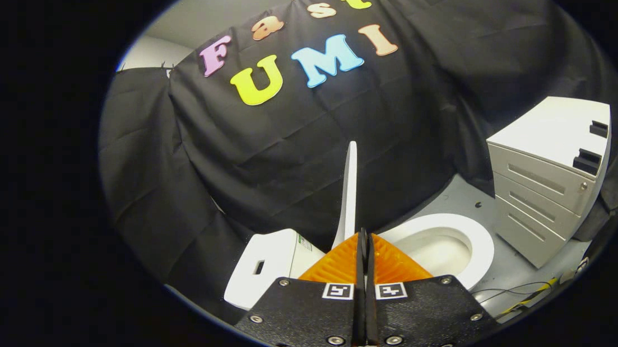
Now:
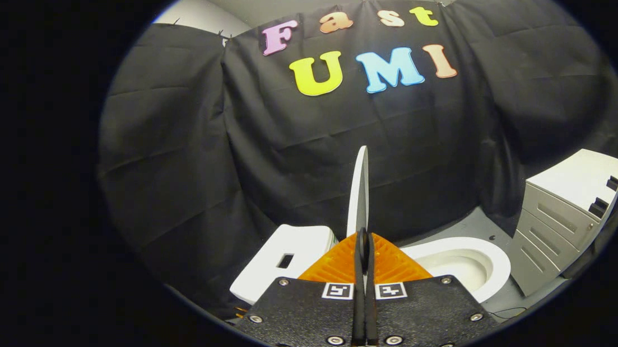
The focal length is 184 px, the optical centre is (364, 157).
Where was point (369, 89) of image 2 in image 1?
[310, 84]
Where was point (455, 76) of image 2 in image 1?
[397, 51]
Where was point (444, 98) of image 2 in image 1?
[389, 75]
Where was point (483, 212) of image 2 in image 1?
[463, 179]
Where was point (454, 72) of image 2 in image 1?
[395, 47]
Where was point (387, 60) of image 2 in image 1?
[322, 51]
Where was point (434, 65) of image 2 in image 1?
[372, 45]
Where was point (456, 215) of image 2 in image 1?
[435, 188]
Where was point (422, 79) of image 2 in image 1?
[361, 61]
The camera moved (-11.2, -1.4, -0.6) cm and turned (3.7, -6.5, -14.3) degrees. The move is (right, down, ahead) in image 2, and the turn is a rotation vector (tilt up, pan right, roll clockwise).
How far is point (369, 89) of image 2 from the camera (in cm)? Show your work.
In image 1: (310, 84)
Lens distortion: too large to triangulate
Depth by eye: about 98.7 cm
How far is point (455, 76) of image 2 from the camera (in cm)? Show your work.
In image 1: (397, 51)
Lens distortion: too large to triangulate
Depth by eye: about 103.8 cm
